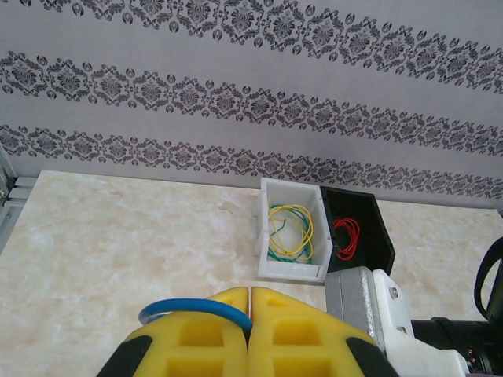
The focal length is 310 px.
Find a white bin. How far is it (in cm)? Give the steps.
Position in the image: (277, 192)
Edge pixels: (288, 279), (297, 183)
Apparent size = √((297 − 288)² + (279 − 183)²) = 96 px
Physical size ≈ 18.5 cm
Depth = focal length × physical size / apparent size = 310 × 18.5 / 96 = 59.7 cm
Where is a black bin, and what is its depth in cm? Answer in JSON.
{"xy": [374, 253], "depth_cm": 59.6}
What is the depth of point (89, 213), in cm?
55.5
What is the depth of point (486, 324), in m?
0.19
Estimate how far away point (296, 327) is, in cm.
7.3
